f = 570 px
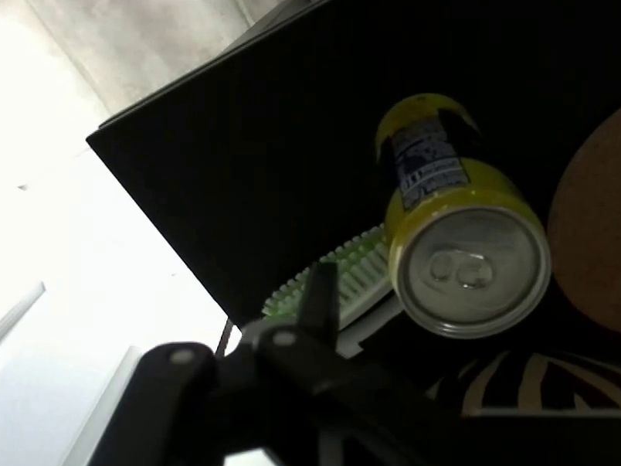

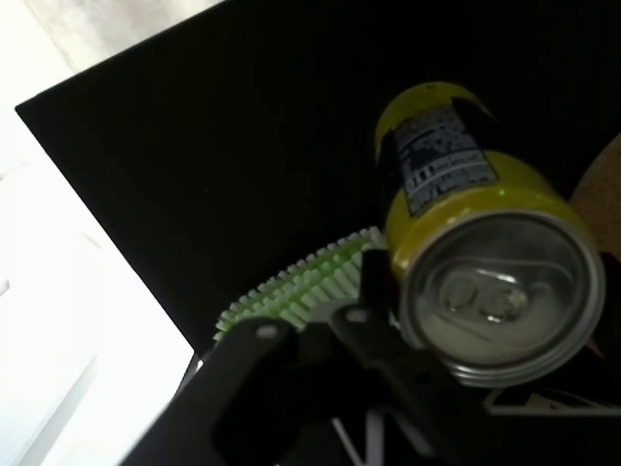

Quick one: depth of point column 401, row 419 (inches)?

3.5 inches

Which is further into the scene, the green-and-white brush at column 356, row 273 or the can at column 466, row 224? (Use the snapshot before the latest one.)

the green-and-white brush

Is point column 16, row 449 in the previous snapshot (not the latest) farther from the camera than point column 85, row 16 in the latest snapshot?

no

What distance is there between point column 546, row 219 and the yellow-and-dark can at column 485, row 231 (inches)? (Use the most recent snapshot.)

0.6 inches

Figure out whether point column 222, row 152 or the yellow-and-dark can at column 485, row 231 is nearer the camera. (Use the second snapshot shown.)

the yellow-and-dark can at column 485, row 231

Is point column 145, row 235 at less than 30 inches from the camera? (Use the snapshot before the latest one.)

no

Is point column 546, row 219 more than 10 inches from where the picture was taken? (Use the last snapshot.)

no

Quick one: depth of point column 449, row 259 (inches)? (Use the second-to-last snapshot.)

7.5 inches

